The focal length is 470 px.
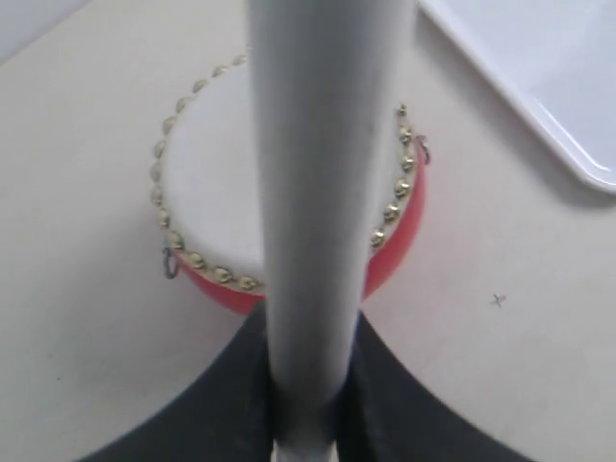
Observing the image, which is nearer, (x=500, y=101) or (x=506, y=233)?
(x=506, y=233)

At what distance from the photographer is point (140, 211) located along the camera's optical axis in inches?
13.09

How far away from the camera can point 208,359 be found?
0.295m

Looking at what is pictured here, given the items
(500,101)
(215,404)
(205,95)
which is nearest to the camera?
(215,404)

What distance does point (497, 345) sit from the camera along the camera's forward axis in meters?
0.277

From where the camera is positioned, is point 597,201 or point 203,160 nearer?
point 203,160

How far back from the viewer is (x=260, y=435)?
0.072m

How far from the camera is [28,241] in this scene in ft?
1.103

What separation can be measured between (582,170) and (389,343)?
0.529 ft

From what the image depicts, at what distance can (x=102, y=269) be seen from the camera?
323mm

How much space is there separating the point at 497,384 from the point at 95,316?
251 millimetres

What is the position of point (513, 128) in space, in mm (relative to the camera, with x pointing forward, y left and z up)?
(316, -137, 53)

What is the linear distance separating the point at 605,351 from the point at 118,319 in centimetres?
29.3

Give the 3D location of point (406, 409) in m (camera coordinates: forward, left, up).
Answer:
(0.072, -0.015, -0.030)

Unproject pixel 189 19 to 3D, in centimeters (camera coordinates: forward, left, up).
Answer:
(38.0, 9.4, 15.1)

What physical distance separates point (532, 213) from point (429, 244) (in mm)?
66

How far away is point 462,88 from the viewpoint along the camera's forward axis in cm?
33.0

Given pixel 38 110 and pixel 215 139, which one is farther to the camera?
pixel 38 110

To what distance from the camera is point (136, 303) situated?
1.023 ft

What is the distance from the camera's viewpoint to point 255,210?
0.674ft

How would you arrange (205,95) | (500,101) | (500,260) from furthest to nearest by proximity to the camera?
(500,101), (500,260), (205,95)

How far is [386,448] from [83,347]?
0.296m

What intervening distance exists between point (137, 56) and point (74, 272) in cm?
17.3
